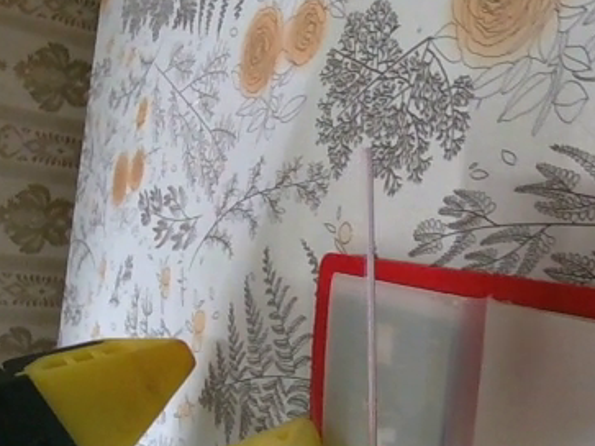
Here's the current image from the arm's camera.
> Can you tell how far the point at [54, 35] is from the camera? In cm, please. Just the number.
66.6
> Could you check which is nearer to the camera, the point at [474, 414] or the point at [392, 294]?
point at [474, 414]
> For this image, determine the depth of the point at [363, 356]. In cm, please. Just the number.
18.2
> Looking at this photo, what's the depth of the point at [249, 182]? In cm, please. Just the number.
28.5
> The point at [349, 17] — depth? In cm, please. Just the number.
22.9
